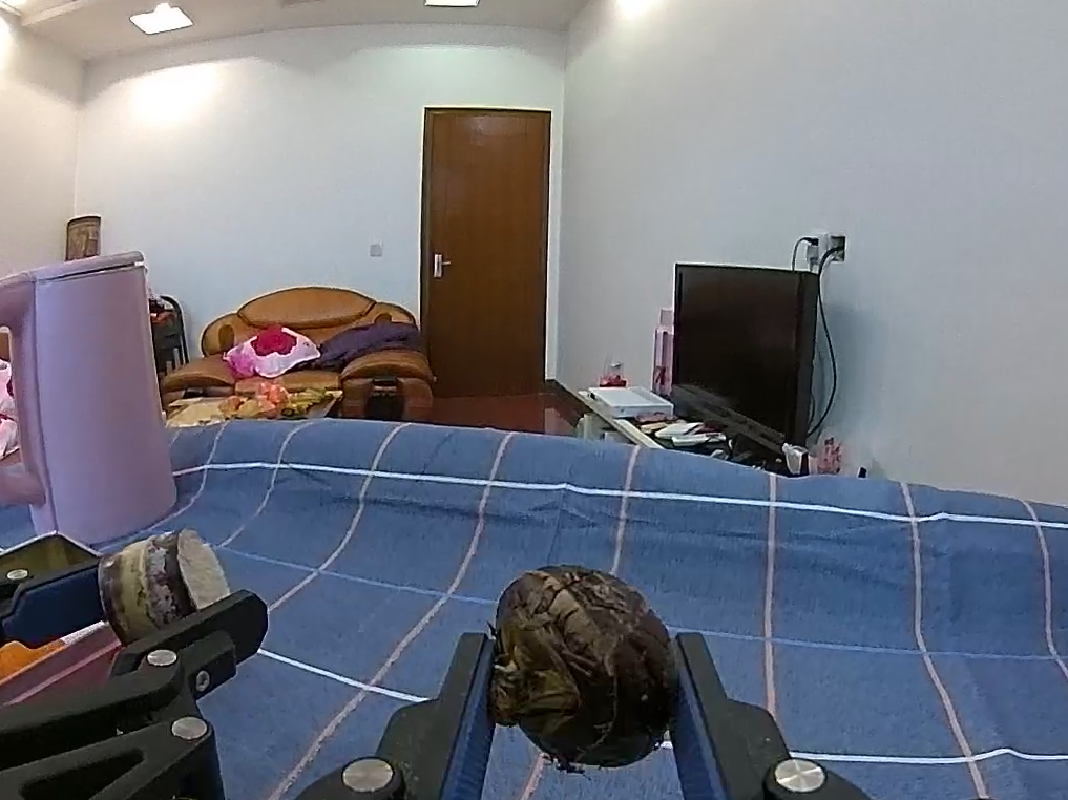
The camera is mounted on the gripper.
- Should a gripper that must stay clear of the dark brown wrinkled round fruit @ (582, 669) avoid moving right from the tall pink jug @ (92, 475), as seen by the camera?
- yes
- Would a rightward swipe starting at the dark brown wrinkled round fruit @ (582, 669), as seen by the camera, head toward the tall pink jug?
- no
